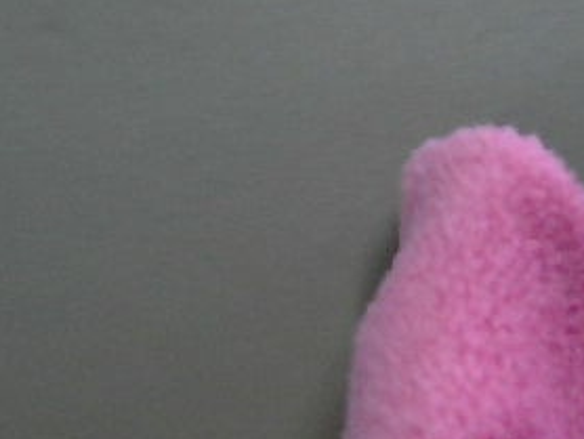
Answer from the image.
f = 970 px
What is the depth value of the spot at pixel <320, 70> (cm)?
17.2 cm
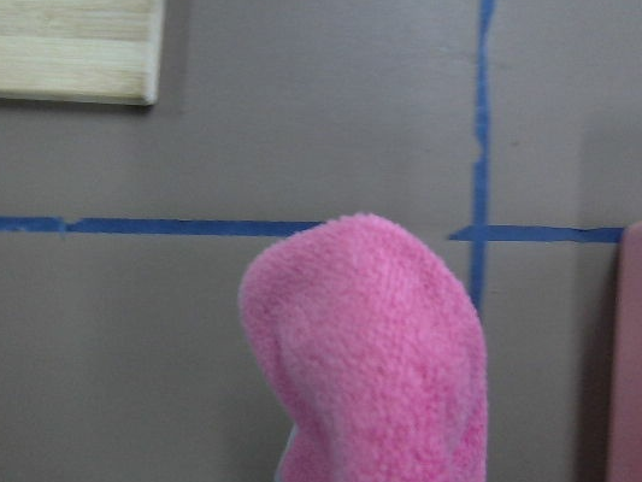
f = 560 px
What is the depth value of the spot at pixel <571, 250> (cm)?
35.3 cm
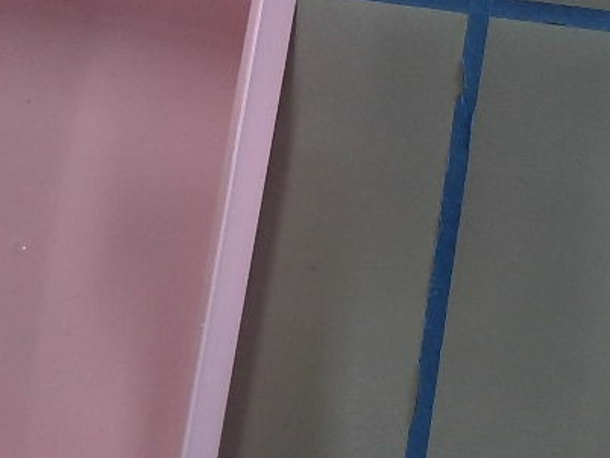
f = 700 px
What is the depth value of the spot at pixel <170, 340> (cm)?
35.9 cm
